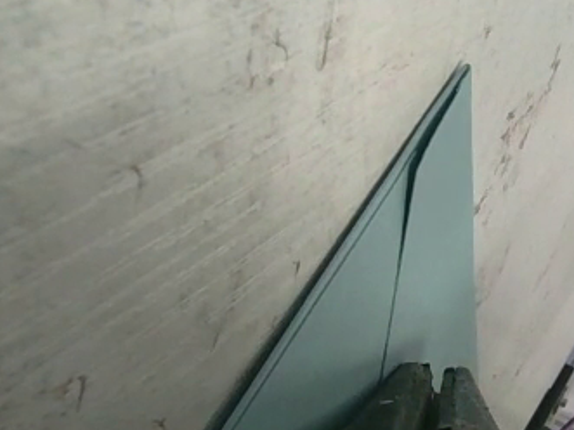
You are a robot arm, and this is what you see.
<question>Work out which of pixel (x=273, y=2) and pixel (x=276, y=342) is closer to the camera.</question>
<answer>pixel (x=273, y=2)</answer>
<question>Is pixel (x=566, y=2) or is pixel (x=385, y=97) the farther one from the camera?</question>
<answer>pixel (x=566, y=2)</answer>
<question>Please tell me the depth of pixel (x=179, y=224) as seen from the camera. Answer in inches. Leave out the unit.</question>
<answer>2.6</answer>
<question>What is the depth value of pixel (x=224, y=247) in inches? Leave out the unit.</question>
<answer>2.9</answer>
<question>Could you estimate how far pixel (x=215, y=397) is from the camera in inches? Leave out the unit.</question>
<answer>3.4</answer>
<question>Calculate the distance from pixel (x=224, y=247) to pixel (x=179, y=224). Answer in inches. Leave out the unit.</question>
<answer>0.3</answer>
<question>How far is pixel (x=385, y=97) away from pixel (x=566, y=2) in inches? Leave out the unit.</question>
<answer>2.6</answer>
